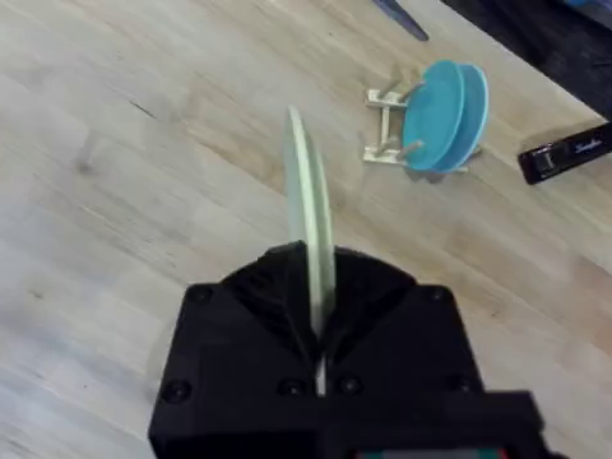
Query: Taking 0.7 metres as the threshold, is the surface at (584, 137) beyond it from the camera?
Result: No.
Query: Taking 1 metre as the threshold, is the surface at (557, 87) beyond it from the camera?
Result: No.
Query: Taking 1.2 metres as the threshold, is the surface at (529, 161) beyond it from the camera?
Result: No.
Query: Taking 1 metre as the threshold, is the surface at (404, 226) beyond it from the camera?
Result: No.
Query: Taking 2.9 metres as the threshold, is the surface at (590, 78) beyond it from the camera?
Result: No.
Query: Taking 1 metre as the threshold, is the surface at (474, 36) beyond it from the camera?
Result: No.
